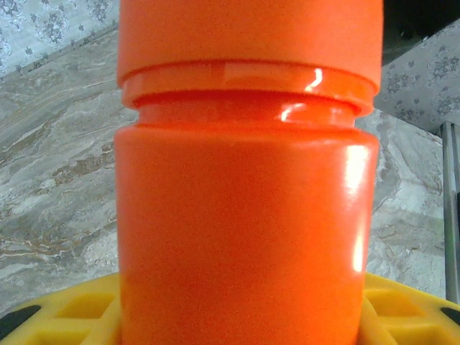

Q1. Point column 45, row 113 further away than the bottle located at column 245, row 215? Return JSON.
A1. {"estimate": true}

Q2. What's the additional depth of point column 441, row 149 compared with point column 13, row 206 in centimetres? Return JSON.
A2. {"estimate_cm": 23.3}

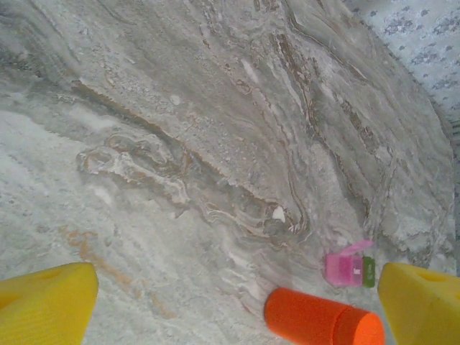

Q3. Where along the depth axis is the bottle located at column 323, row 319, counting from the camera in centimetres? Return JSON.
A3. {"estimate_cm": 25.8}

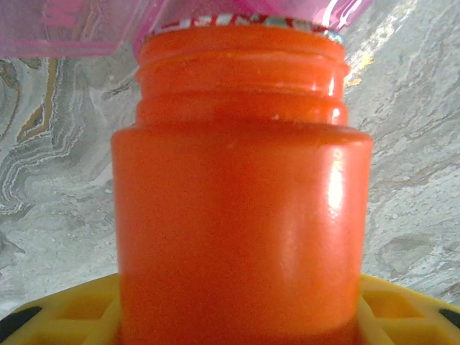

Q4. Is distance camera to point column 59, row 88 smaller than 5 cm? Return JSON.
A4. {"estimate": false}

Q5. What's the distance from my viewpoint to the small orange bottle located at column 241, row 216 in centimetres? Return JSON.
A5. {"estimate_cm": 5.1}

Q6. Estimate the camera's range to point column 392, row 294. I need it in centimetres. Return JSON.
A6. {"estimate_cm": 6.8}

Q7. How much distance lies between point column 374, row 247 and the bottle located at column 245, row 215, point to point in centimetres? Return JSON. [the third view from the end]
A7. {"estimate_cm": 40.0}

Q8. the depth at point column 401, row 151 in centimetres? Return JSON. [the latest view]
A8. {"estimate_cm": 11.5}

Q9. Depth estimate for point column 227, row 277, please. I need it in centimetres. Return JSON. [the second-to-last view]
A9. {"estimate_cm": 29.2}

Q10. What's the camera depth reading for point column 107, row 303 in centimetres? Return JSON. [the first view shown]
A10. {"estimate_cm": 7.0}

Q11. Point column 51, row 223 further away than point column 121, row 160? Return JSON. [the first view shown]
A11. {"estimate": true}

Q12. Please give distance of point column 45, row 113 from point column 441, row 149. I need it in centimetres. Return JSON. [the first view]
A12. {"estimate_cm": 71.1}

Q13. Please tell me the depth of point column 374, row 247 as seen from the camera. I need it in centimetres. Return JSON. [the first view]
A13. {"estimate_cm": 38.6}

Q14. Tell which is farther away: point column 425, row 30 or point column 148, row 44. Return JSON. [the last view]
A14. {"estimate": "point column 425, row 30"}

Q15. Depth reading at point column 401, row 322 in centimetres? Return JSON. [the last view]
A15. {"estimate_cm": 5.8}

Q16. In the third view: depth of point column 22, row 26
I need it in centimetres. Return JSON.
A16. {"estimate_cm": 8.7}

